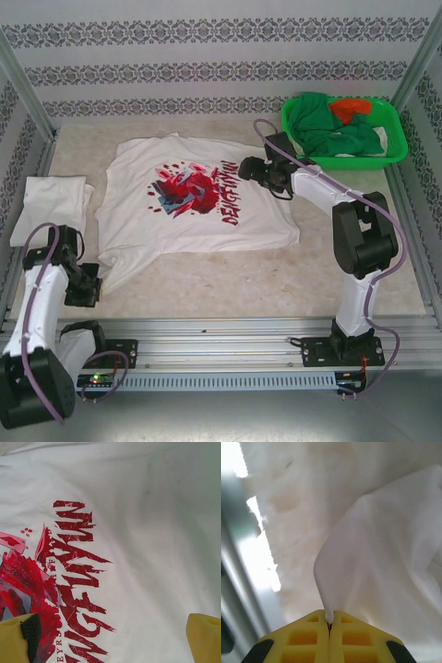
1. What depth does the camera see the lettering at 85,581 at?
about 20.4 cm
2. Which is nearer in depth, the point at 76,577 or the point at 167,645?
the point at 167,645
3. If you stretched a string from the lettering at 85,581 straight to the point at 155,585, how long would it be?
about 7.7 cm
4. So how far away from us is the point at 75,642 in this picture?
about 20.2 cm
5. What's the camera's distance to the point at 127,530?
about 19.1 cm
